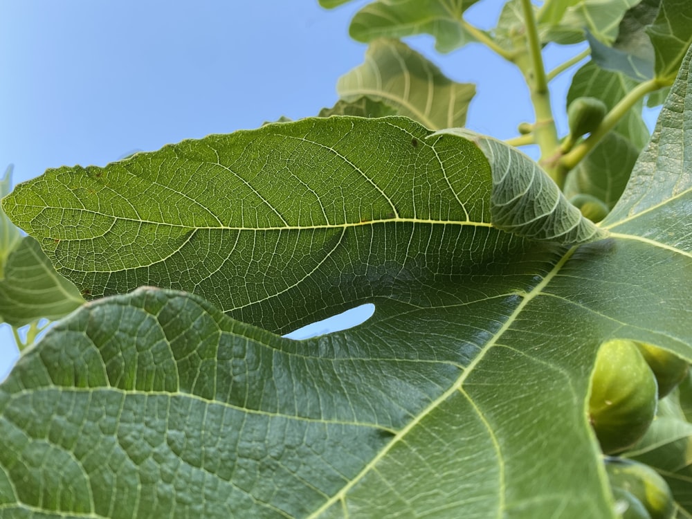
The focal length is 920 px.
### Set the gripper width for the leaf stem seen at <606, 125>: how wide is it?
6 mm

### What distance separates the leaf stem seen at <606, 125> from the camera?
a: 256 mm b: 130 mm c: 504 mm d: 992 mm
c: 504 mm

